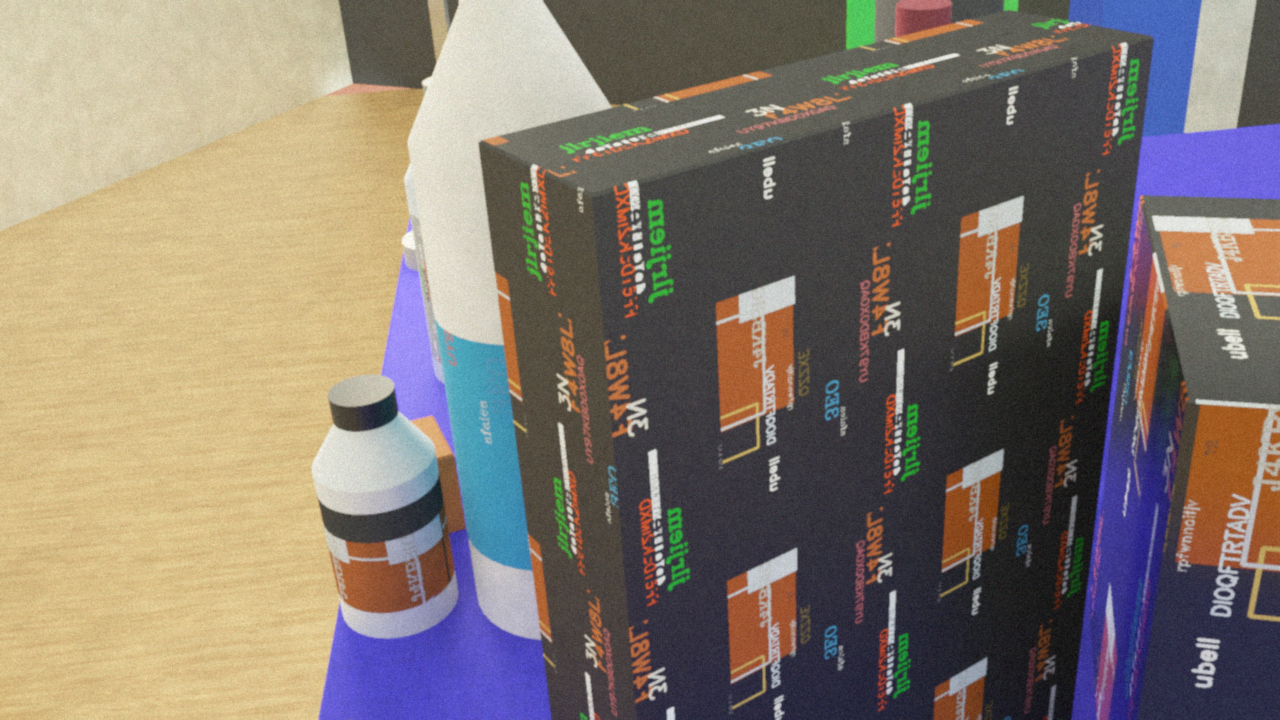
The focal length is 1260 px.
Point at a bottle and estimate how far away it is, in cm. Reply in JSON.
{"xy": [383, 513], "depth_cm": 56.9}
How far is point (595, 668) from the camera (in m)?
0.369
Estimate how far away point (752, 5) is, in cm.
432.2
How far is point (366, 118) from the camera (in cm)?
479.4
